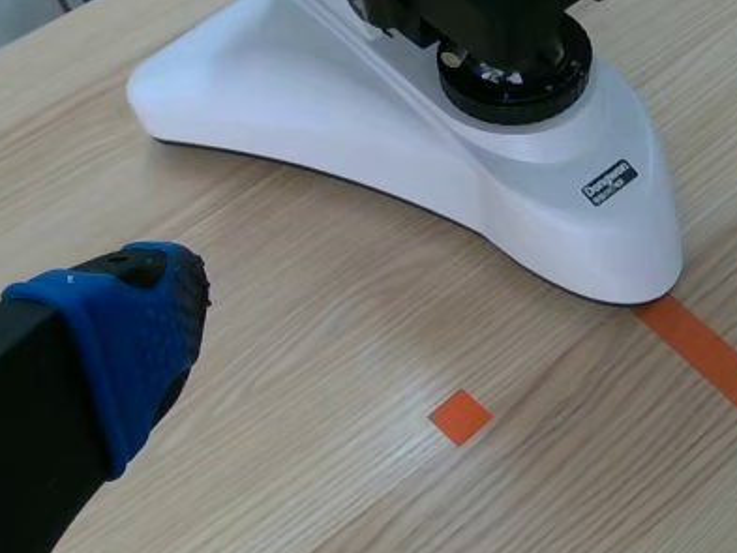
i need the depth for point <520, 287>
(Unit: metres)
Roughly 0.340 m.
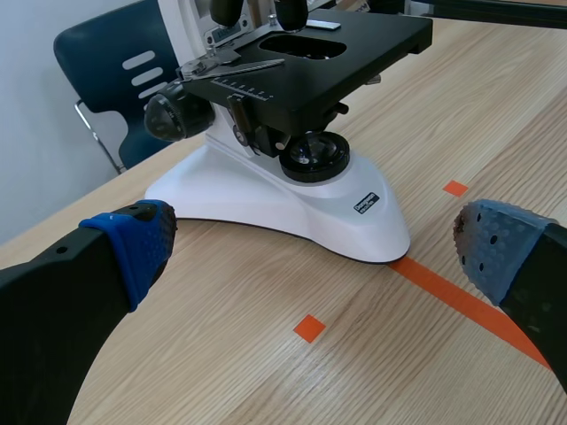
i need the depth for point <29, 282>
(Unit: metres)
Roughly 0.062 m.
